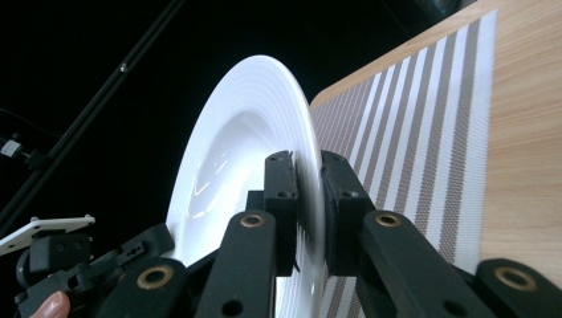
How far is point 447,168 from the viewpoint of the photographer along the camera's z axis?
0.227 m

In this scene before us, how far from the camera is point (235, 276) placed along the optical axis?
5.3 cm

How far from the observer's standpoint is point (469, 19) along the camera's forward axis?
0.299m

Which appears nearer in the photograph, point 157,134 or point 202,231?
point 202,231

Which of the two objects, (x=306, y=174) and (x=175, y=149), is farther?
(x=175, y=149)

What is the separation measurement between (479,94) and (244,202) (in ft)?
0.698

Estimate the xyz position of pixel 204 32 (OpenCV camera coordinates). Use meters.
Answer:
(-0.272, -0.463, 1.040)

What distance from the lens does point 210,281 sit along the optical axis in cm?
5.2

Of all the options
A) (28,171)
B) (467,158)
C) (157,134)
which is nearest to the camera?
(467,158)

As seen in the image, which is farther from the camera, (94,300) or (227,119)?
(94,300)

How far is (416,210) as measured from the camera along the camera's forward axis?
9.07 inches

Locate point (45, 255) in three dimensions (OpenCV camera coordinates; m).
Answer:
(-0.202, 0.082, 0.247)

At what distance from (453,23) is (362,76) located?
5.31 inches

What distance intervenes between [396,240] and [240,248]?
0.034 m

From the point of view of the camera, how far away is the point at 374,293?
0.224ft

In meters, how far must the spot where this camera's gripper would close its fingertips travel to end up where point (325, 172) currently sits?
0.023

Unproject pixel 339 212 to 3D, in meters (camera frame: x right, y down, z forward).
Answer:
(0.016, 0.014, 0.076)

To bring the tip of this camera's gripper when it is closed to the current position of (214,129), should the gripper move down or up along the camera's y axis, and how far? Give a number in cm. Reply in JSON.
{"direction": "up", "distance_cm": 3.1}

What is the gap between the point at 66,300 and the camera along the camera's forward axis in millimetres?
207

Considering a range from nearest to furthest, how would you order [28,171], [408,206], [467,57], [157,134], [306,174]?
[306,174], [408,206], [467,57], [28,171], [157,134]

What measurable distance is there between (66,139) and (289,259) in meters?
0.979

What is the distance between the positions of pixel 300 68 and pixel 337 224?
1.213 m

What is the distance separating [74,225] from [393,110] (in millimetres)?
361

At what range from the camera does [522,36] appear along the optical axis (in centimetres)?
23.4

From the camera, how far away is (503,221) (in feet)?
0.574

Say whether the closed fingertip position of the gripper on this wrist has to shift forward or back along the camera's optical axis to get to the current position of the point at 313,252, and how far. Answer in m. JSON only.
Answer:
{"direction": "back", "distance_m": 0.029}

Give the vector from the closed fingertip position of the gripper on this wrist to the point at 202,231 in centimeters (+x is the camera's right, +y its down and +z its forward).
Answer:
(-6.8, 4.6, 10.6)
